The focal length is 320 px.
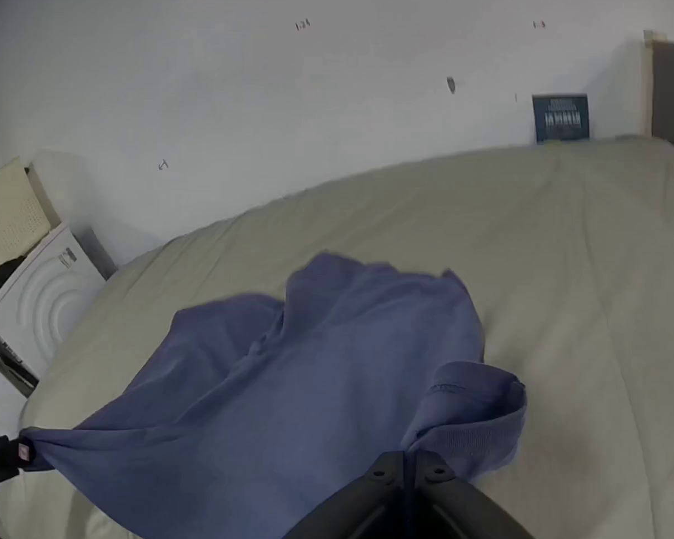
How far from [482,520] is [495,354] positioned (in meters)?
0.221

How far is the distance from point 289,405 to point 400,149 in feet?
2.658

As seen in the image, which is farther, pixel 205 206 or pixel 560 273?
pixel 205 206

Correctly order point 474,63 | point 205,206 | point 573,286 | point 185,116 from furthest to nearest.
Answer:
point 205,206 > point 185,116 > point 474,63 > point 573,286

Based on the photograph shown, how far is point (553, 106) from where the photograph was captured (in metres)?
0.692

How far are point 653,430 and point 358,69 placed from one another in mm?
963

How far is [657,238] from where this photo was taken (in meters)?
0.257

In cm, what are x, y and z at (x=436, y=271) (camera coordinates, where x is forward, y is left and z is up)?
(36.6, -11.8, -0.1)

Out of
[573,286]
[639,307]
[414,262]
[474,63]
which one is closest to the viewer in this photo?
[639,307]

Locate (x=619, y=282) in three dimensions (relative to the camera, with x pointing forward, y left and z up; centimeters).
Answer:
(24.1, -29.4, -0.1)

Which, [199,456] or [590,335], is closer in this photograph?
[590,335]

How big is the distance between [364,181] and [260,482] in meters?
0.694

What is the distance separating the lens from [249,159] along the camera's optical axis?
0.997m

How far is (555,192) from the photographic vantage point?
1.396 ft

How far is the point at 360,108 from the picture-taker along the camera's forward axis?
2.776 feet

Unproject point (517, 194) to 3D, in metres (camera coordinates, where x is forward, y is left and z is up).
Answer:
(0.457, -0.289, 0.136)

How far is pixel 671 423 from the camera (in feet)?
0.393

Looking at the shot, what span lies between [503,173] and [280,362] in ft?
1.733

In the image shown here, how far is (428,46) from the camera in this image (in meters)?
0.705

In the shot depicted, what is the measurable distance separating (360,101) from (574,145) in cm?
58.2

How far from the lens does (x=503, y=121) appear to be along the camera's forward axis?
2.513 feet

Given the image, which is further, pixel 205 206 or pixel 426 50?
pixel 205 206

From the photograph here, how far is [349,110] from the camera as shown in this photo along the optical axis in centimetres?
85.6
